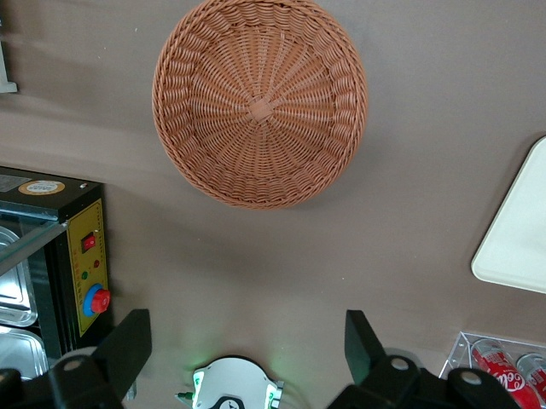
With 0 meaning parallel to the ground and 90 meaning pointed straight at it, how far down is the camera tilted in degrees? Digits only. 67
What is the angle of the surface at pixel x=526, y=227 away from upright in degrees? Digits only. 89
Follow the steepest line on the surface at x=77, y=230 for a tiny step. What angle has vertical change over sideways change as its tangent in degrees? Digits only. 89
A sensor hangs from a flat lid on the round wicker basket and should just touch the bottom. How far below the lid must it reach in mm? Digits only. 45
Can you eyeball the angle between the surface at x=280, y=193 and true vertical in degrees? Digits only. 30
